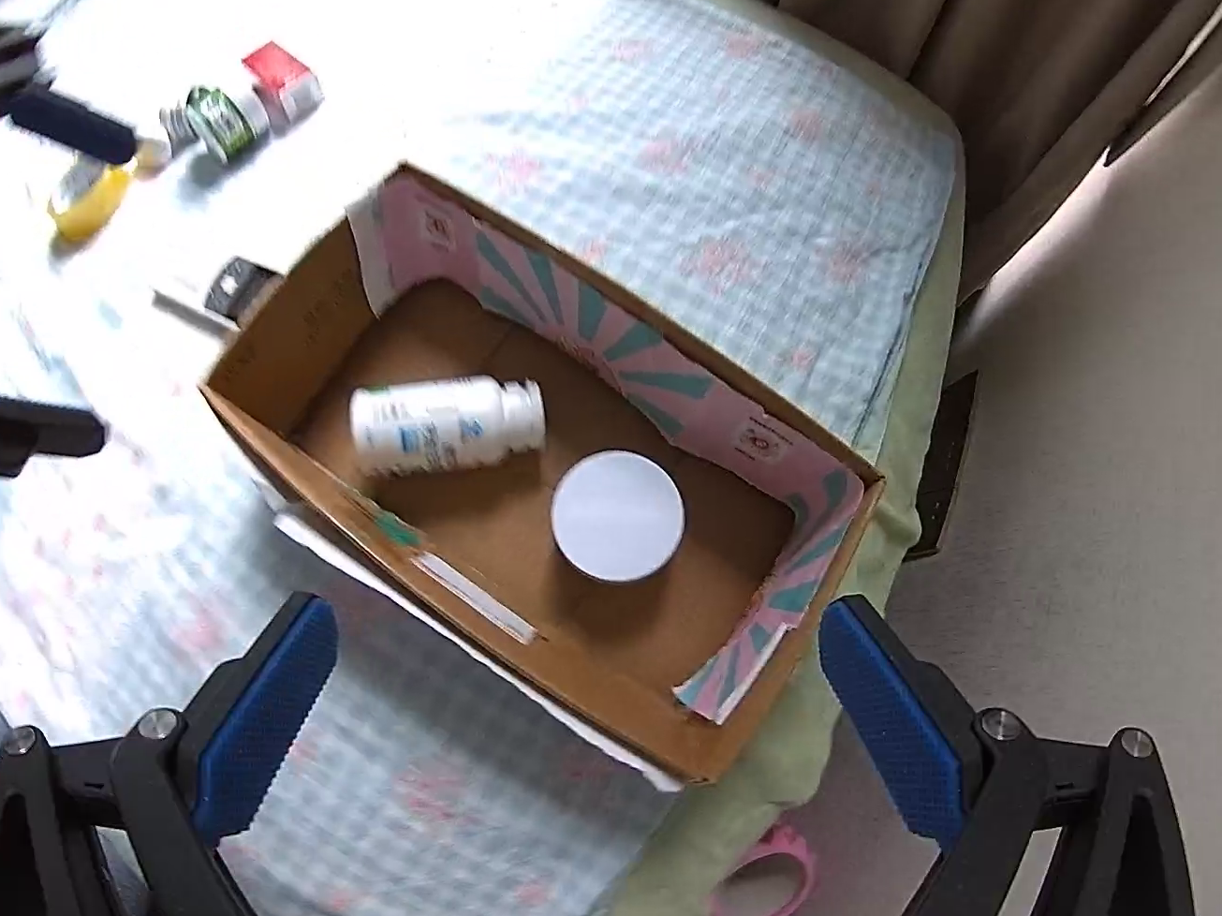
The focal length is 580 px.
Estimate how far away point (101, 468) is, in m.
0.330
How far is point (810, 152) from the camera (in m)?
0.441
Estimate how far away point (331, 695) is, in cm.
29.7
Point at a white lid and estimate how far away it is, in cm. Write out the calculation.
Pixel: (616, 509)
Endpoints: (552, 516), (684, 516)
Size in the image = 684 - 552 = 132 px
True size ≈ 6.9 cm
Distance = focal length × true size / size in the image = 580 × 6.9 / 132 = 30.3 cm
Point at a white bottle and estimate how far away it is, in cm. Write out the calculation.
Pixel: (439, 424)
Endpoints: (352, 435), (543, 414)
Size in the image = √((543 - 352)² + (435 - 414)²) = 192 px
True size ≈ 10.6 cm
Distance = focal length × true size / size in the image = 580 × 10.6 / 192 = 32.0 cm
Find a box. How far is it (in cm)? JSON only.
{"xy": [423, 285], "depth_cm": 37.4}
